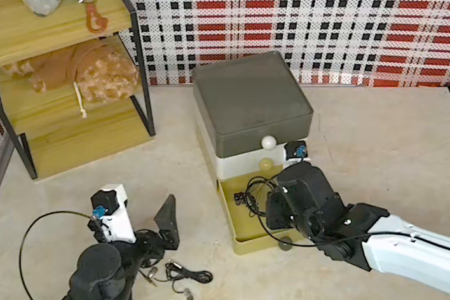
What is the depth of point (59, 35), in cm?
85.6
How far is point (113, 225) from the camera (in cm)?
69.1
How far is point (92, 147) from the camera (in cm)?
111.6
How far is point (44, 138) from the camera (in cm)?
112.3
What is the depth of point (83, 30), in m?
0.857
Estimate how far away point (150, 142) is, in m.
1.125
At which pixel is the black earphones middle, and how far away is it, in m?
(174, 271), 0.910 m
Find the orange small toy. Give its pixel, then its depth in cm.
(96, 23), 87.2 cm
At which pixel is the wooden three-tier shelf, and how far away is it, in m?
(67, 84), 0.960 m
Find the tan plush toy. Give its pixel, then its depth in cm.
(103, 70), 90.0 cm
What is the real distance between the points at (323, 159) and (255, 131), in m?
0.273
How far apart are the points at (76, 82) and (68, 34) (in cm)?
11.6
